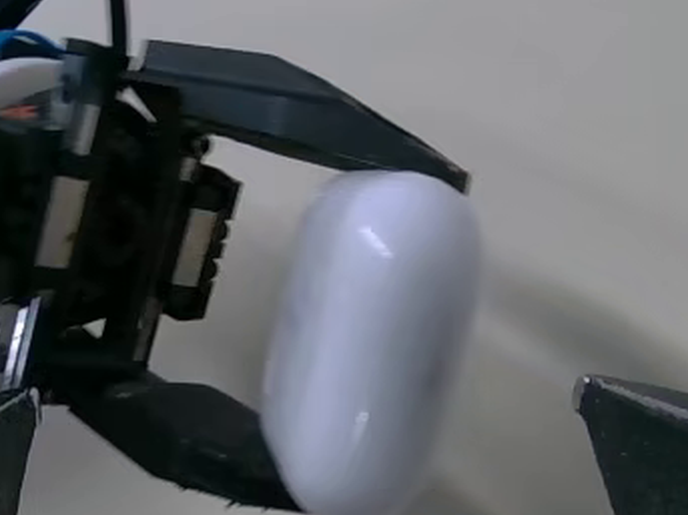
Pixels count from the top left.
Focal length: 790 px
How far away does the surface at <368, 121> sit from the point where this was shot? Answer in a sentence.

The range from the camera to the surface at <368, 121> is 136 mm.

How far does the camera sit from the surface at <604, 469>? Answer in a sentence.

The surface at <604, 469> sits 100 mm from the camera.

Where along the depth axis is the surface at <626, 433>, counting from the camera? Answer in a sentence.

From the lens, the surface at <626, 433> is about 95 mm away.

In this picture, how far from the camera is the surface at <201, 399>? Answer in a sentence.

Measured from the camera, the surface at <201, 399> is 156 mm away.

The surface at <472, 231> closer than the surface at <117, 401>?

Yes.

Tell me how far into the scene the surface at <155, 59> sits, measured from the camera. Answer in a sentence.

From where the picture was taken, the surface at <155, 59> is about 166 mm away.

